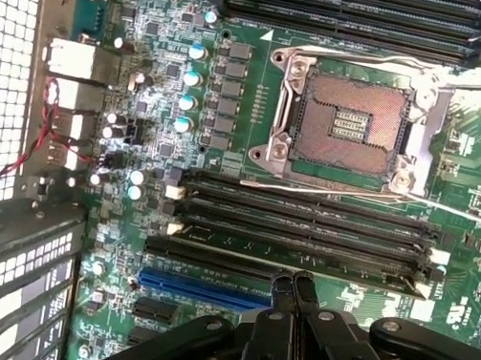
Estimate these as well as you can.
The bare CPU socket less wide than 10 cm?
Yes.

